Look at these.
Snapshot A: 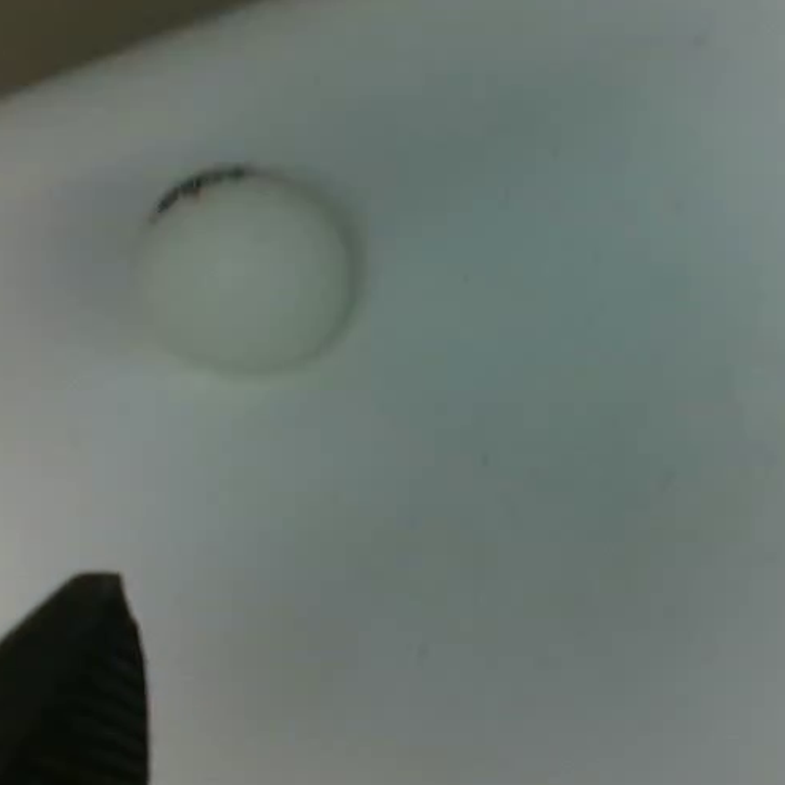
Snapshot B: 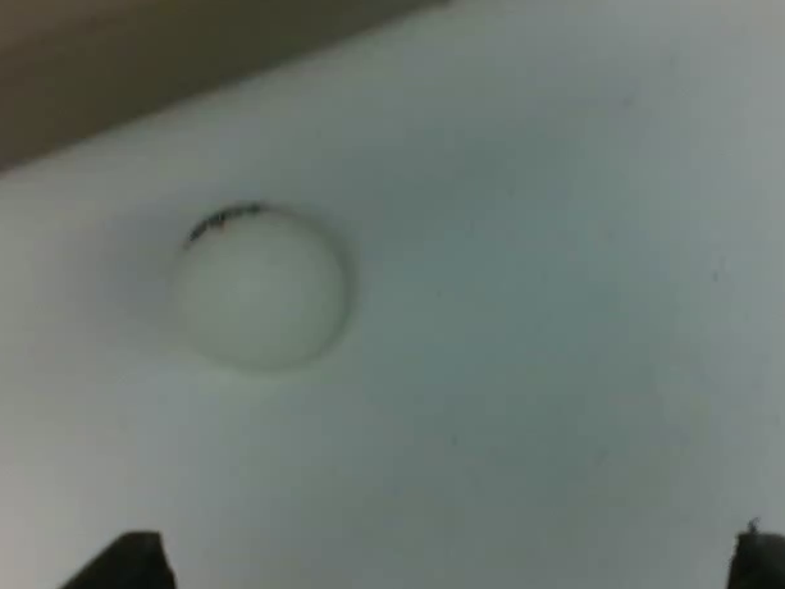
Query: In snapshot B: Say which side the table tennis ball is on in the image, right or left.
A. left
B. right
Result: A
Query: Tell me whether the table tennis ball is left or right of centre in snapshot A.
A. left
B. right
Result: A
